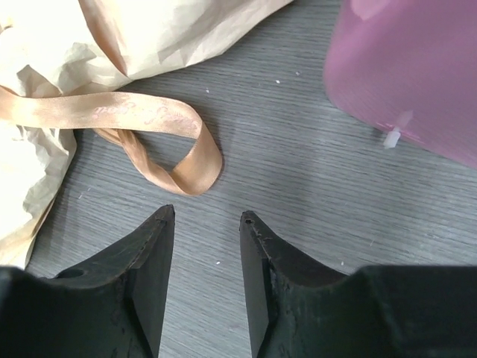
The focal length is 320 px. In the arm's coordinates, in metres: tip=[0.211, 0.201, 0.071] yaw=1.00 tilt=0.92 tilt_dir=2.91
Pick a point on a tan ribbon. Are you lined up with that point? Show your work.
Tan ribbon: at (114, 112)
Going straight down, the gripper lands at: (244, 204)
Gap right in the image ≈ -0.074 m
Gap up in the image ≈ 0.057 m
Image right, in the arm's axes = (cos(yaw), sin(yaw)) = (cos(1.00), sin(1.00)) = (0.540, 0.841)
Image up, in the arm's axes = (-sin(yaw), cos(yaw)) = (-0.841, 0.540)
Move = gap right × image right + gap up × image up = -0.074 × (0.540, 0.841) + 0.057 × (-0.841, 0.540) = (-0.088, -0.031) m
Goal = tip + move = (0.211, 0.201) + (-0.088, -0.031) = (0.123, 0.170) m
Length of the move = √((-0.088)² + (-0.031)²) = 0.093 m
Lined up (within 0.02 m)? 0.093 ≥ 0.02, so no
